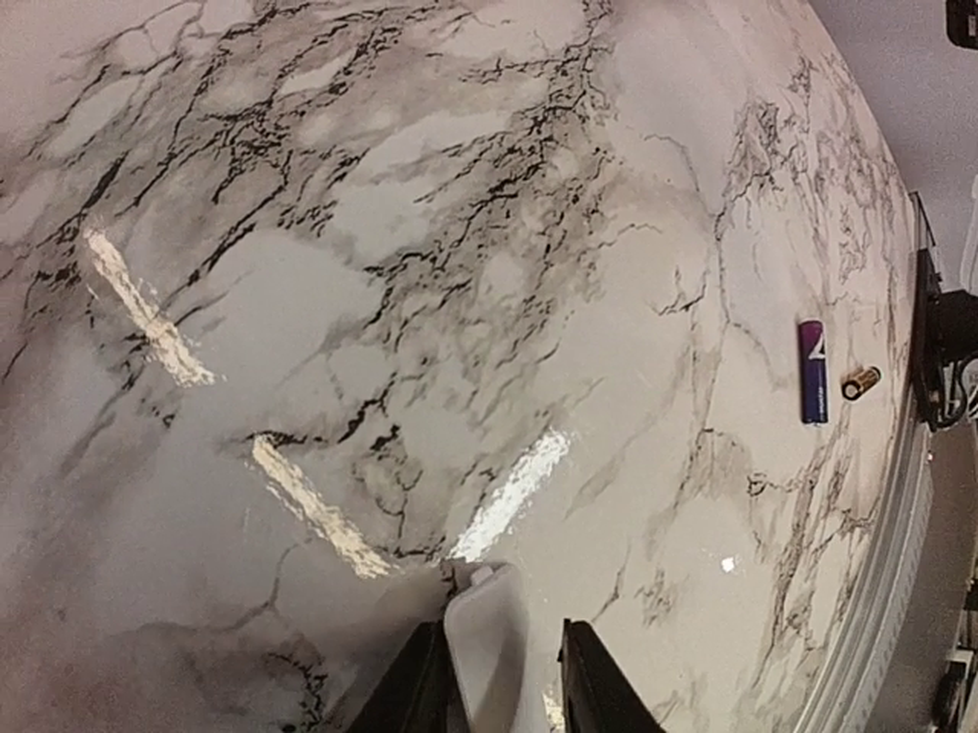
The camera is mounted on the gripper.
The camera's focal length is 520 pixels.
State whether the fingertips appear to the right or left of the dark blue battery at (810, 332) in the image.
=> left
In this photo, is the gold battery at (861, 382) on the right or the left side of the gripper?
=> right
